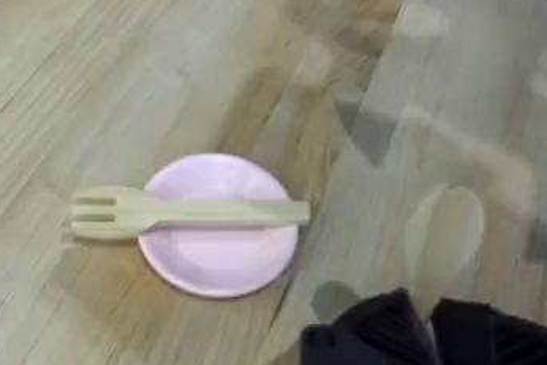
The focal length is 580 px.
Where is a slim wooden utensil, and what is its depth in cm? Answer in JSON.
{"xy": [188, 214], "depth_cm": 27.4}
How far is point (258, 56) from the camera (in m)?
0.349
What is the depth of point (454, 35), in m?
0.396
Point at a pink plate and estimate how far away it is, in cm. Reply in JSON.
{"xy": [215, 253], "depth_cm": 28.2}
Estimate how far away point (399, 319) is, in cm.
16.4
